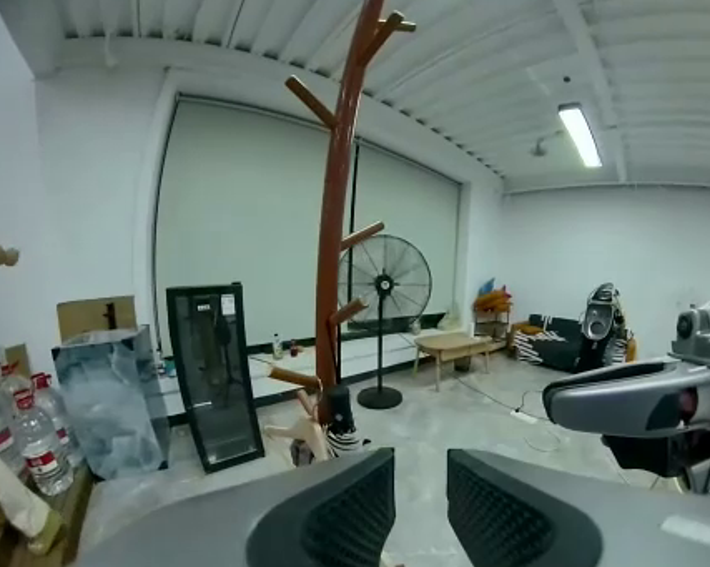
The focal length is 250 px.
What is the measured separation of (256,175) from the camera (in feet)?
7.111

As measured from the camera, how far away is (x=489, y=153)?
3.045 metres

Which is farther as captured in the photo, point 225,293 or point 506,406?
point 506,406

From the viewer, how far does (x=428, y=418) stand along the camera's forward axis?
5.480 ft

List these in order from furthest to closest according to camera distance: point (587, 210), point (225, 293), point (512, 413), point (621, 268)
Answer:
point (587, 210), point (621, 268), point (512, 413), point (225, 293)

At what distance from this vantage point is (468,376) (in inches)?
95.28

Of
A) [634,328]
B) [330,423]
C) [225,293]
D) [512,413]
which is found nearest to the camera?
[330,423]

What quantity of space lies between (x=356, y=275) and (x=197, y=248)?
4.231ft

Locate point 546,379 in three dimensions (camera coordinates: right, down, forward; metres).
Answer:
(2.094, 1.020, 2.104)

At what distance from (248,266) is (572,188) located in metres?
4.224

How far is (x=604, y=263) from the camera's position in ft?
7.772

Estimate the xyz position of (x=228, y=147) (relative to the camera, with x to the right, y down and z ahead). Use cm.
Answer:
(-107.3, -114.1, 203.3)

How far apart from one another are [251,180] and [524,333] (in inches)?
142.67

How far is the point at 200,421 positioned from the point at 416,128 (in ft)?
10.816

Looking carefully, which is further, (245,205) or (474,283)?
(474,283)

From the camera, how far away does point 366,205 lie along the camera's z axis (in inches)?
107.22

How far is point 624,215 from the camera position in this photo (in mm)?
2159

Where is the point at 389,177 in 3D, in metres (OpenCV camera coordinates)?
(0.360, -1.234, 2.868)

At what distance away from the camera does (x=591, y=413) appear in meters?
0.088

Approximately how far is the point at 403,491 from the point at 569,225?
393.2 cm

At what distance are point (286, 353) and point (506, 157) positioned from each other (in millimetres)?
3674

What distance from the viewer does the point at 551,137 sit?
7.302ft
